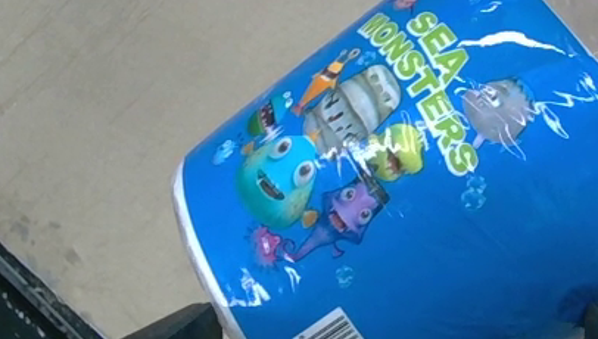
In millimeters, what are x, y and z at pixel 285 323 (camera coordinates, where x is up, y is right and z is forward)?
(-34, -2, 144)

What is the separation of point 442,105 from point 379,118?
0.048 ft

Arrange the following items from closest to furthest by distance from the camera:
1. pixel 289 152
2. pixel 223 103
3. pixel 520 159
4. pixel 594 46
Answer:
pixel 520 159, pixel 289 152, pixel 594 46, pixel 223 103

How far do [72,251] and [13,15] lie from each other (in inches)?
5.49

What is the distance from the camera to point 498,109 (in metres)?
0.130

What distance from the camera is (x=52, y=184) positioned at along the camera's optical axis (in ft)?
1.091

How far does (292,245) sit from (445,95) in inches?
1.87

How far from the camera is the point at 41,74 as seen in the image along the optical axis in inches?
13.84

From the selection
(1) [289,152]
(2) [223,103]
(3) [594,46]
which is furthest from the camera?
(2) [223,103]

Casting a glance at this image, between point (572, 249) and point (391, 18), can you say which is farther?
point (391, 18)

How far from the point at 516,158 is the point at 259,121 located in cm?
6.5

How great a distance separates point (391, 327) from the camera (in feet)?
0.457

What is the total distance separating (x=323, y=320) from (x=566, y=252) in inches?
2.15

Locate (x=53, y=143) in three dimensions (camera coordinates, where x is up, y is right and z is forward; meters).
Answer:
(0.013, -0.118, 0.338)

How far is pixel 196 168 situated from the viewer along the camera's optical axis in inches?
6.65

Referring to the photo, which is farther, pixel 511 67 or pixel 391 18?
pixel 391 18

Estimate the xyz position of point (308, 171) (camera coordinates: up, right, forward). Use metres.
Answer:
(0.000, 0.003, 0.147)

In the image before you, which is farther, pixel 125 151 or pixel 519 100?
pixel 125 151

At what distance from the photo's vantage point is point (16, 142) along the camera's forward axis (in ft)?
1.146

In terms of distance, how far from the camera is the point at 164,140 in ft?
1.009

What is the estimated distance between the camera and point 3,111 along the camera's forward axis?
358 millimetres

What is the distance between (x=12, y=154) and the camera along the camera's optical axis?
34.9cm
